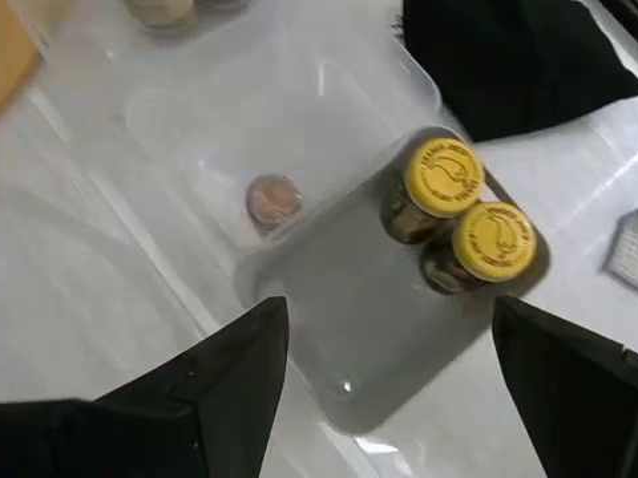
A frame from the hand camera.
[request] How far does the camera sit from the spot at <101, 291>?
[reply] Estimated at 354 mm.
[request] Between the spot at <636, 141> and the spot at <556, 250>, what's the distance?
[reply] Estimated: 149 mm.
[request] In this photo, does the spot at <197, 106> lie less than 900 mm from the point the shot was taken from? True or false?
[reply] True.
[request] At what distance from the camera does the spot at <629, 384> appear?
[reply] I'd say 59 mm.
